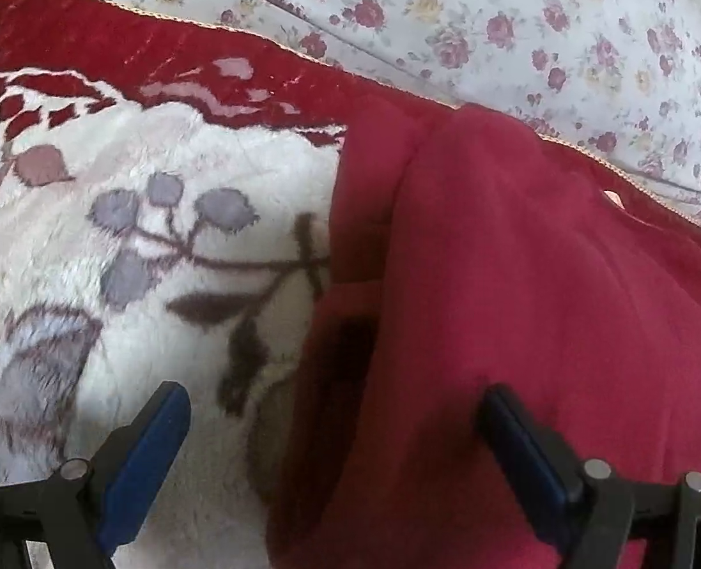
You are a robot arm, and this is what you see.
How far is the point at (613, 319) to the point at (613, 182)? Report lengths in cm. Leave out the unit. 27.1
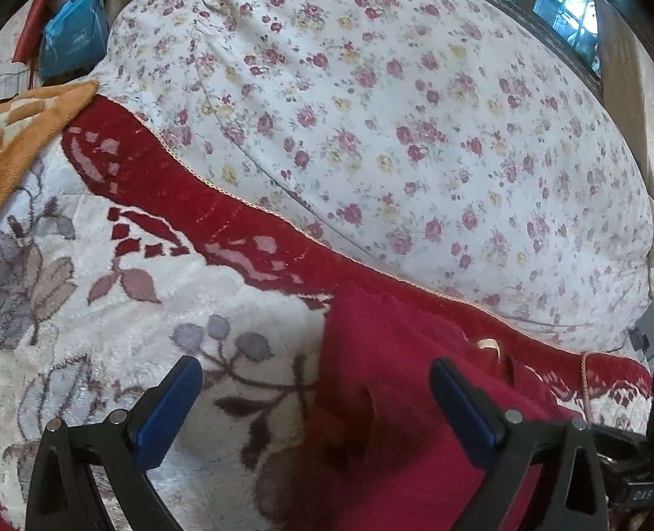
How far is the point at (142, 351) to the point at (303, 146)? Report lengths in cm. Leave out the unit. 29.2
